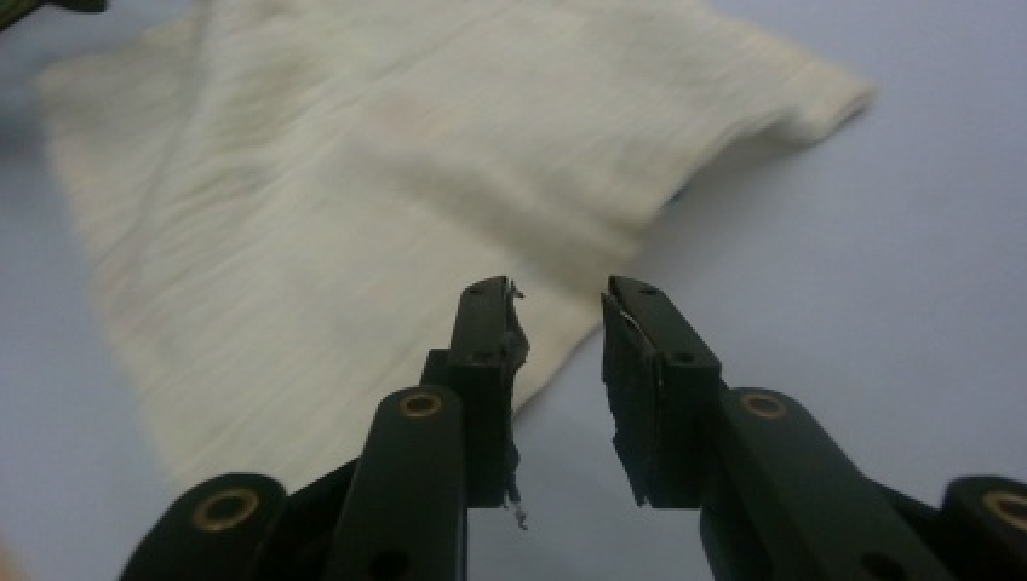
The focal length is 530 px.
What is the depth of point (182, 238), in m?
0.20
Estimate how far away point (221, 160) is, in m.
0.21
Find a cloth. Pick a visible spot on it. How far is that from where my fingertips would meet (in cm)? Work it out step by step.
Where the fingertips would meet: pixel (554, 320), depth ~ 11.2 cm
Cloth: pixel (364, 182), depth ~ 19.9 cm
Forward = object depth - fingertip depth = 19.9 - 11.2 = 8.7 cm
Right of the fingertips ~ -6.5 cm
Down from the fingertips ~ -4.7 cm
Total distance = sqrt(forward**2 + right**2 + down**2) = sqrt(8.7**2 + (-6.5)**2 + (-4.7)**2) = 11.8 cm
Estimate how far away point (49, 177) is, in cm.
22.3
